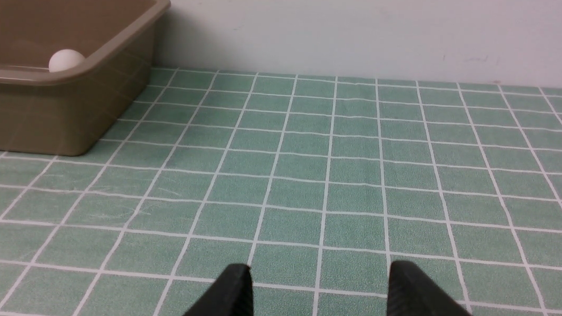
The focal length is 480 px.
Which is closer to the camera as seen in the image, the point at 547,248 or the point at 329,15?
the point at 547,248

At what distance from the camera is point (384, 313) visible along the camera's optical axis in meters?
0.287

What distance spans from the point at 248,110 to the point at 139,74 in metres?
0.119

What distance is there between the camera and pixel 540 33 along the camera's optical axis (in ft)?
1.722

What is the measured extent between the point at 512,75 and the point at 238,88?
322 mm

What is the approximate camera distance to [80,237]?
1.129 ft

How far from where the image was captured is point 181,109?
0.506m

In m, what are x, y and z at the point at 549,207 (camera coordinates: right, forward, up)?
(0.215, 0.374, -0.040)

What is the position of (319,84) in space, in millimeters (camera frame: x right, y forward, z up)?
(46, 561, 86)

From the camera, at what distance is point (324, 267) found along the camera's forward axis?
1.047 feet

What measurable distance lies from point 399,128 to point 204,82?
0.761 ft

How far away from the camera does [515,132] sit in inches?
18.57

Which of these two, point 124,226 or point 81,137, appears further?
point 81,137

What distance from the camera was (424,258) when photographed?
0.326 m

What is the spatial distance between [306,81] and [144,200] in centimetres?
26.5

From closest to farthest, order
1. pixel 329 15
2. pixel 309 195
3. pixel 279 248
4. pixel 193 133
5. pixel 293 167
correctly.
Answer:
pixel 279 248
pixel 309 195
pixel 293 167
pixel 193 133
pixel 329 15

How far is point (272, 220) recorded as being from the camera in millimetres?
359

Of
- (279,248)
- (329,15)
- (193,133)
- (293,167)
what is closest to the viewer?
(279,248)

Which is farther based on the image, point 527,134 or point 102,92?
point 527,134

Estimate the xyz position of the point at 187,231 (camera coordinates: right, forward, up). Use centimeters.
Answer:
(-6.8, 34.9, -5.4)

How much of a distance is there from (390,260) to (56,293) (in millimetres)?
216

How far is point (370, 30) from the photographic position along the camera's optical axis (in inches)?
21.51

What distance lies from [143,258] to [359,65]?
356 millimetres
